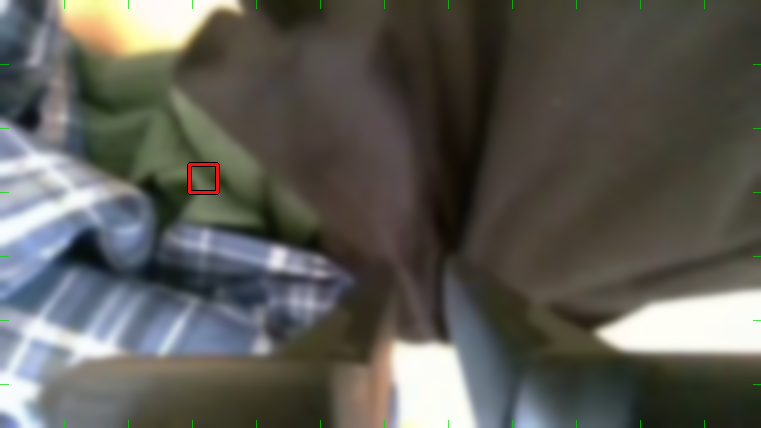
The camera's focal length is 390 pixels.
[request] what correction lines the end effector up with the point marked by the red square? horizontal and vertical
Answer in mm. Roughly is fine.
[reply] 82 millimetres to the left and 15 millimetres up
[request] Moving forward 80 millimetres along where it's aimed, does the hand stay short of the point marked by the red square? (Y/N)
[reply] N
